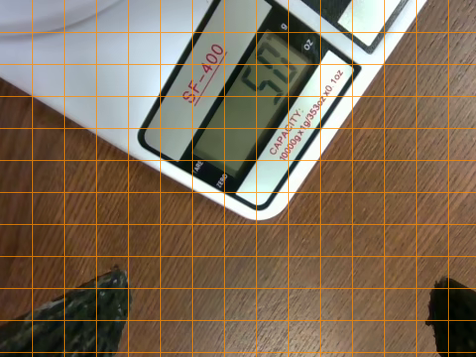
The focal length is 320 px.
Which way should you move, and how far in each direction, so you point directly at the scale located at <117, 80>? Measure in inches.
Left: 2.3 inches and up: 2.1 inches.
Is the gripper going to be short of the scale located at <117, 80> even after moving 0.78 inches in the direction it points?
Yes.
